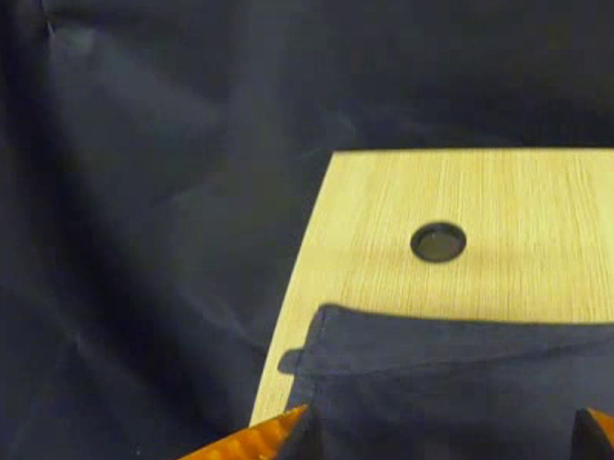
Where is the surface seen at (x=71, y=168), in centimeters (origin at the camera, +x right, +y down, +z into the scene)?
(-32.4, -8.8, 60.7)

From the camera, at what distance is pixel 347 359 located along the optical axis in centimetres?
27.7

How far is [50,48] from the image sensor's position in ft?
1.750

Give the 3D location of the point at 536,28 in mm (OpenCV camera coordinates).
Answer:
(210, -226, 401)

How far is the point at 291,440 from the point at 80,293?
0.582m

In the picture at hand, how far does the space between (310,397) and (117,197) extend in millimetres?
509

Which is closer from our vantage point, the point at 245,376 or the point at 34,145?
the point at 34,145

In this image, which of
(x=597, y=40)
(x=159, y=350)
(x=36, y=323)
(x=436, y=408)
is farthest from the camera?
(x=159, y=350)

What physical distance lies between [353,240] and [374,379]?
112 mm

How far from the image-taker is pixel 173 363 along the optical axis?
0.780m

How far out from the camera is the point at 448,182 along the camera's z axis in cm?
34.9

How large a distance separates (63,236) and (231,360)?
0.387 meters

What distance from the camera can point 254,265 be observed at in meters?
0.724

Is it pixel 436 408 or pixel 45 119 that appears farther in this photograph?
pixel 45 119

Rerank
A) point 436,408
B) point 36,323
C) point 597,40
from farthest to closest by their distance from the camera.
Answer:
point 36,323, point 597,40, point 436,408

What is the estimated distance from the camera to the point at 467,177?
348mm

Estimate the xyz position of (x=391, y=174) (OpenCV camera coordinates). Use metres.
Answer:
(0.064, -0.048, 0.371)

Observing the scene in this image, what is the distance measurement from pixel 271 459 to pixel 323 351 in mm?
166

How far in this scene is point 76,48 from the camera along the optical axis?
0.554m

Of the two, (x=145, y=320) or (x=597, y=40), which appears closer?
(x=597, y=40)

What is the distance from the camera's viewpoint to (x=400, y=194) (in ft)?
1.162

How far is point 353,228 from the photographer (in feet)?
1.125

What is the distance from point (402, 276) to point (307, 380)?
0.096 m
